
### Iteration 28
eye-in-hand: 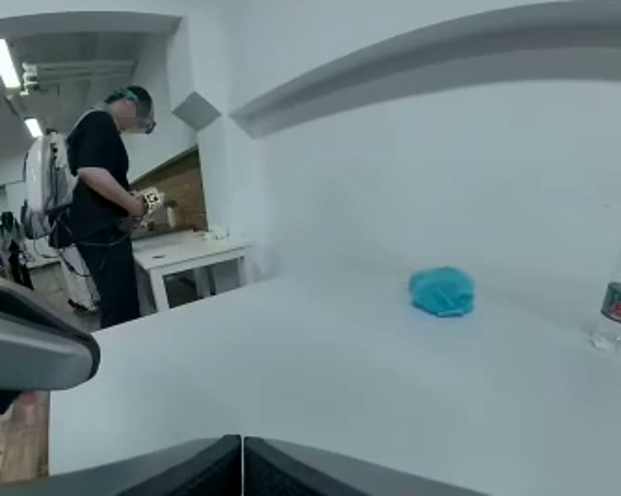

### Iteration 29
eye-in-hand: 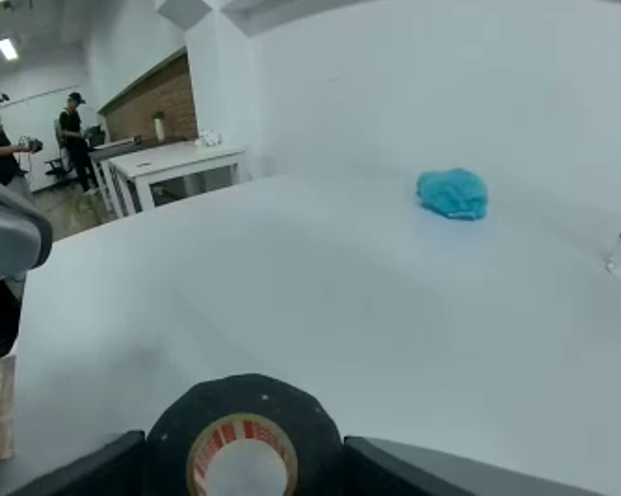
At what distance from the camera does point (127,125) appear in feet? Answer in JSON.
{"value_ft": 12}
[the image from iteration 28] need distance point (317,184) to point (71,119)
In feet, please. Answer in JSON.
{"value_ft": 21}
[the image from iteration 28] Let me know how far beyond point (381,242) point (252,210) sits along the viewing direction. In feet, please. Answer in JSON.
{"value_ft": 2}
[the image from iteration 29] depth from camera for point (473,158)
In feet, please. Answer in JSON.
{"value_ft": 3}
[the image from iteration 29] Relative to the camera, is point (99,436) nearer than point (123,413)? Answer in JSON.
{"value": true}
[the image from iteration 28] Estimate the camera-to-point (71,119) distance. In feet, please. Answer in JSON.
{"value_ft": 15}
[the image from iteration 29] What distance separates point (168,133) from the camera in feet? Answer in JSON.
{"value_ft": 9}
